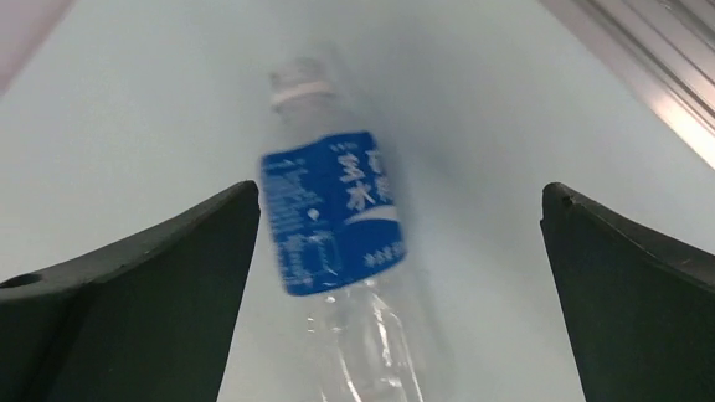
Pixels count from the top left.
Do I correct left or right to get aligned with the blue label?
Left
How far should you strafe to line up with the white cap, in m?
Left 0.058 m
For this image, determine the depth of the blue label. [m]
~0.216 m
